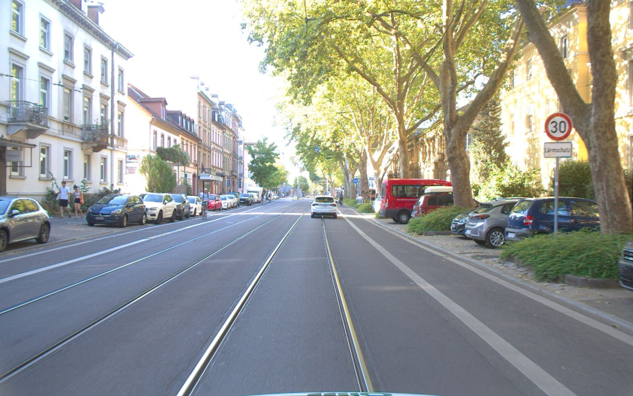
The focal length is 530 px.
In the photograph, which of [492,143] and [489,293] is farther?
[492,143]

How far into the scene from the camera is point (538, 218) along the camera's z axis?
1384cm

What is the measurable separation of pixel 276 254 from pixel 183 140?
53.0 metres

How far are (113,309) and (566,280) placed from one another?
26.1 ft

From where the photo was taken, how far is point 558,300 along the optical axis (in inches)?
342

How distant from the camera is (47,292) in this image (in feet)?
27.7

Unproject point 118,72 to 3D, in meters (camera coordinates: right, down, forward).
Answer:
(-15.77, -9.03, 41.42)

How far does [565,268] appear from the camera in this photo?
1010 cm

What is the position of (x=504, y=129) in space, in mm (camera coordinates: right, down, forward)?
(16097, -5502, 46914)

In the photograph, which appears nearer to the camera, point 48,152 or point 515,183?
point 48,152

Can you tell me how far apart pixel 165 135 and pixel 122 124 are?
12.9 m

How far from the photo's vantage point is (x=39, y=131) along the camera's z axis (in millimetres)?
28113

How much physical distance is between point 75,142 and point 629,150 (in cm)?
3275

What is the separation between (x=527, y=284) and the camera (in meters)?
10.3

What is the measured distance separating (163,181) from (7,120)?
2335 cm

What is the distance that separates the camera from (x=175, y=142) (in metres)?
60.4

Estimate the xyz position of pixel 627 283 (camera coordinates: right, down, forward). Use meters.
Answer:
(4.73, 1.30, 8.22)

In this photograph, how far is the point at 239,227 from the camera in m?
25.0

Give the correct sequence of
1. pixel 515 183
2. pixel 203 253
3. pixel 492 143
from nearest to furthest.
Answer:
pixel 203 253, pixel 515 183, pixel 492 143

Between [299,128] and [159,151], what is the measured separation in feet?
67.9

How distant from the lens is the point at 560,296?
897 centimetres

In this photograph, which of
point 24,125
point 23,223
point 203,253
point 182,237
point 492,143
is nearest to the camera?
point 203,253
